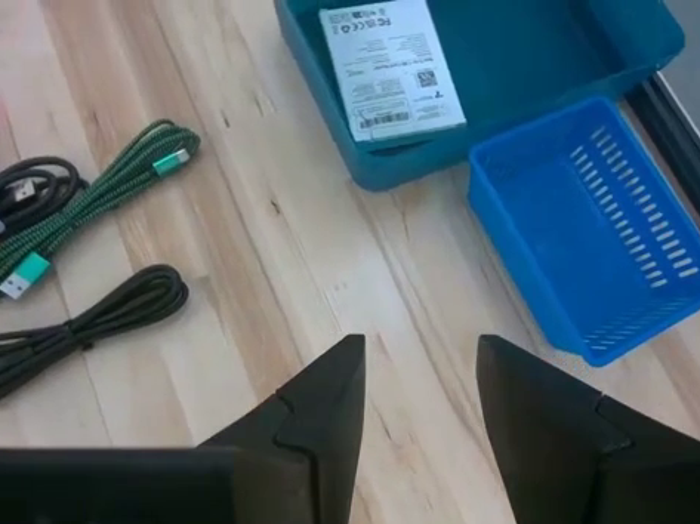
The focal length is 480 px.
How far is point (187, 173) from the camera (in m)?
0.337
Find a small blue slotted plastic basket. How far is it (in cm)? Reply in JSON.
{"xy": [610, 264], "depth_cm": 35.0}
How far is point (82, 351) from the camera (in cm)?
29.8
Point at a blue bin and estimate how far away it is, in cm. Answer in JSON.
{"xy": [542, 54], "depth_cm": 39.7}
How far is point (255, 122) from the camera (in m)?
0.354
